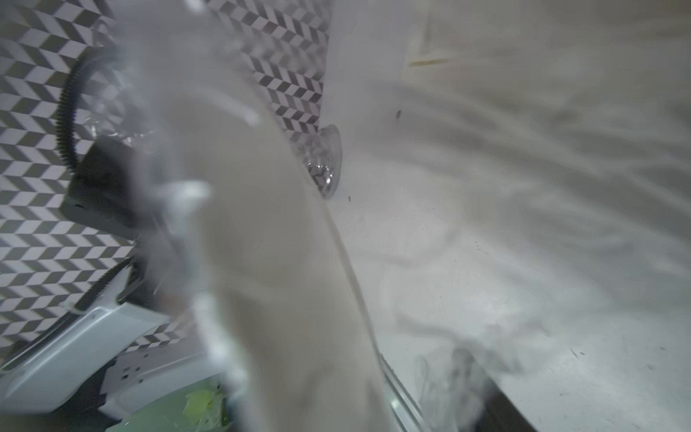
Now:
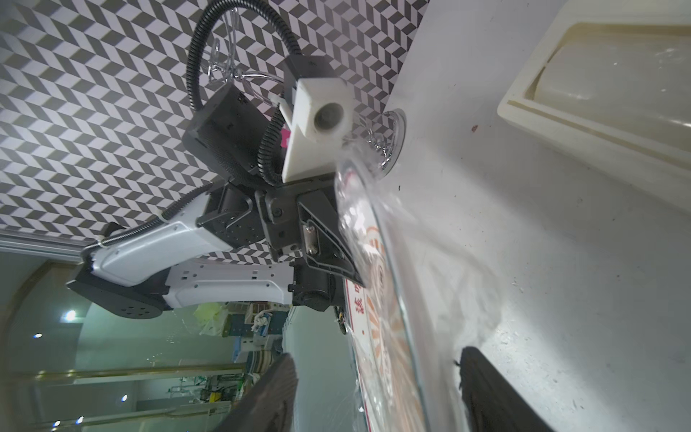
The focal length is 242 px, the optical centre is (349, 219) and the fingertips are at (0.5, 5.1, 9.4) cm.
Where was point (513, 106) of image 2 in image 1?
[415, 65]
